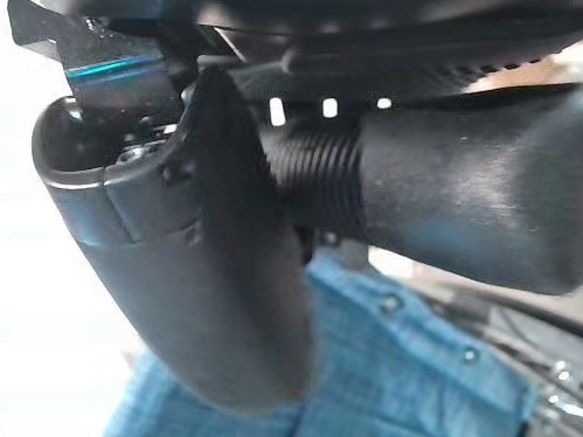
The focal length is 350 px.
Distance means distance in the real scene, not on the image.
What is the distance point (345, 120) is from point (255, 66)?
21 millimetres

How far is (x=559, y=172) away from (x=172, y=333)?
0.232ft

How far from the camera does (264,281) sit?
6.9 cm

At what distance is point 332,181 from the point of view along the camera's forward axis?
71 mm

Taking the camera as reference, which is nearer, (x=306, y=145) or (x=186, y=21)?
(x=186, y=21)

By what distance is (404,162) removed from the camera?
0.062 meters

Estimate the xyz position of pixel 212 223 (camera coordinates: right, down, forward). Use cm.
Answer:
(-1.3, 0.1, 5.8)

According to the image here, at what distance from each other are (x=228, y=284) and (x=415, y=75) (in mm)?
50

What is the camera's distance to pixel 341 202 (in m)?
0.071

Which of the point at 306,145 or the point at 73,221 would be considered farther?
the point at 306,145

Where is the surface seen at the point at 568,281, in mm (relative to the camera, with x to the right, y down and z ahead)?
(41, 9, 51)

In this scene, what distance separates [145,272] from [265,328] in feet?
0.083

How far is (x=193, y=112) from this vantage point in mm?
52

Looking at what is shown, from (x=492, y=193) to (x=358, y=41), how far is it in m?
0.032

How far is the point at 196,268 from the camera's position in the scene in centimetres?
6.1

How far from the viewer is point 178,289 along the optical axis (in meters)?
0.063

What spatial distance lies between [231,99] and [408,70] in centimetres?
3.1

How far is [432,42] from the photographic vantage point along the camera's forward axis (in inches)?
2.05

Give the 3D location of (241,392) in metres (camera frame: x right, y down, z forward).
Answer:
(-0.010, 0.036, 0.074)

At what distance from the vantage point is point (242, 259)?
0.211 ft
